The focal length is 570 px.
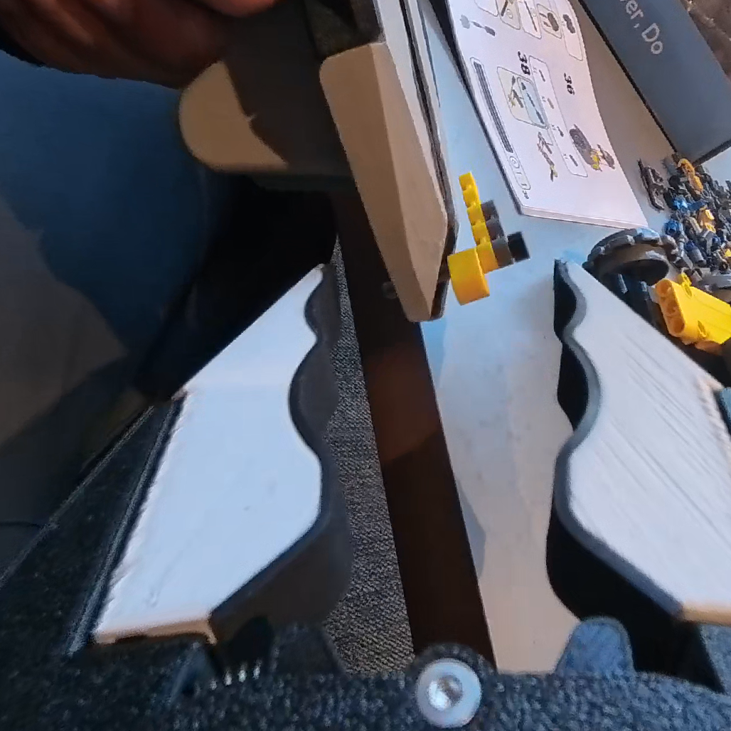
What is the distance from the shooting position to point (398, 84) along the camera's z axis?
11.7 centimetres

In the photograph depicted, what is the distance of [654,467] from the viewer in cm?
7.6

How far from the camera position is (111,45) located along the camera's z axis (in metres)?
0.151

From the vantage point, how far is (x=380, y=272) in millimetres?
188

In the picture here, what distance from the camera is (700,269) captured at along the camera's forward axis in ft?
1.037

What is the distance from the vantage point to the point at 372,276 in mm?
191

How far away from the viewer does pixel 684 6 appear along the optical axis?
0.372 metres

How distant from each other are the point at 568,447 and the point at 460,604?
0.087 meters

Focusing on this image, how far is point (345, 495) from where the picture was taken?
568 mm

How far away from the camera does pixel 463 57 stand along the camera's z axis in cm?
24.6

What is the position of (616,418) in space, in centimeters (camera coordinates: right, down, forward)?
(3.9, 0.8, 8.4)

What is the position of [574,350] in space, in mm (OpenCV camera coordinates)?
(38, -3, 99)

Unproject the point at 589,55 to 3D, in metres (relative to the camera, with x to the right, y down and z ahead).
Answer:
(0.159, -0.218, 0.367)
